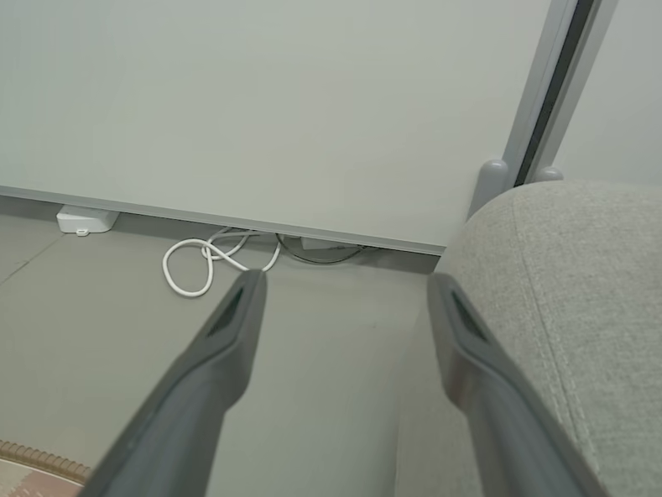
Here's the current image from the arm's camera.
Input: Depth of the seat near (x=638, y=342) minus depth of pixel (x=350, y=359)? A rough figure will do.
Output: around -42 cm
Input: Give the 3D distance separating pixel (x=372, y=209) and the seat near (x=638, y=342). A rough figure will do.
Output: around 52 cm
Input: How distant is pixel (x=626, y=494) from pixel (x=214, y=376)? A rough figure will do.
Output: around 13 cm
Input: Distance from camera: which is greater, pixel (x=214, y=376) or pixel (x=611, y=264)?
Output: pixel (x=611, y=264)
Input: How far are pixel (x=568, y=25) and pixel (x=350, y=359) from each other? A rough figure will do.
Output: around 51 cm
